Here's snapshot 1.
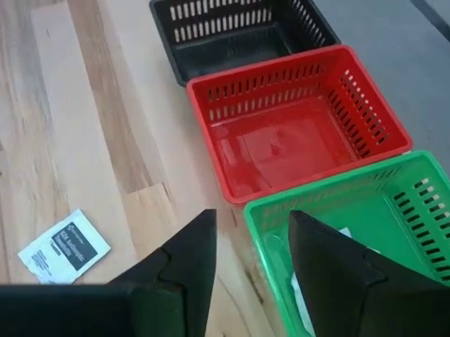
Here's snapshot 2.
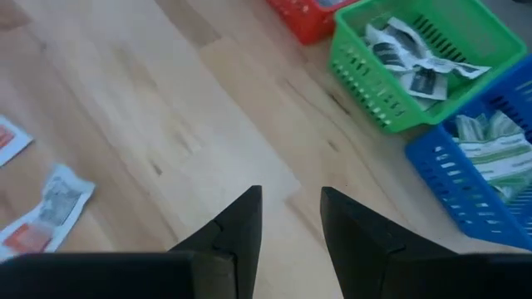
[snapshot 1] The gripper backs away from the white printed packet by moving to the right.
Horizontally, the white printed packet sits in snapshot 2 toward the left.
